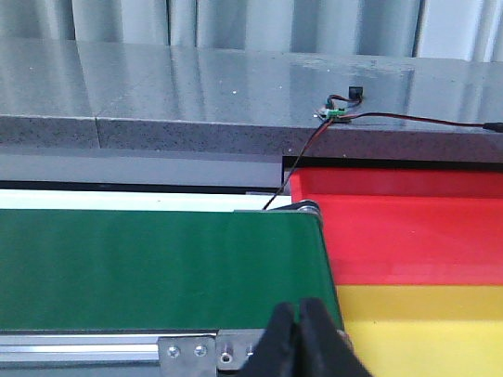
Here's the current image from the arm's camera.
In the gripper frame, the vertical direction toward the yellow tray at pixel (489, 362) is down.
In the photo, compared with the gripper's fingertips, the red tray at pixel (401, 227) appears higher.
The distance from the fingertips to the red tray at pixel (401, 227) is 17.0 inches.
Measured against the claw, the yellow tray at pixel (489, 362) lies right.
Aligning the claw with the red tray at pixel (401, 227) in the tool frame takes 4.9 inches right and 5.2 inches down.
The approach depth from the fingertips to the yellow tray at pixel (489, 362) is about 7.2 inches.
